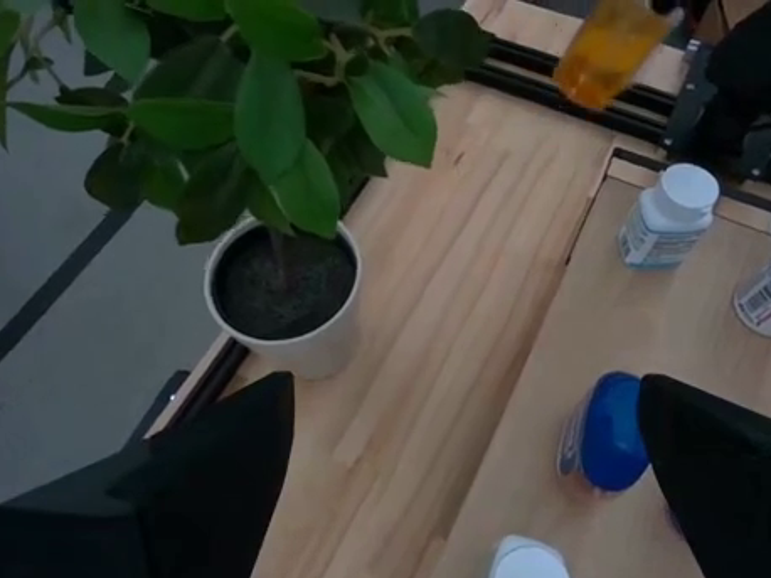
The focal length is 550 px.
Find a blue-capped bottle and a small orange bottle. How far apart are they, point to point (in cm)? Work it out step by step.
Blue-capped bottle: pixel (601, 462), depth ≈ 29.5 cm
Small orange bottle: pixel (623, 31), depth ≈ 29.9 cm
Gap across the image ≈ 23.7 cm
Depth gap = 29.9 − 29.5 = 0.4 cm
Distance = √(gap across the image² + depth gap²) = √(23.7² + 0.4²) = 23.7 cm
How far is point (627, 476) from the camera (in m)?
0.293
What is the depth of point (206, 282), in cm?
45.0
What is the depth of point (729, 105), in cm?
61.1
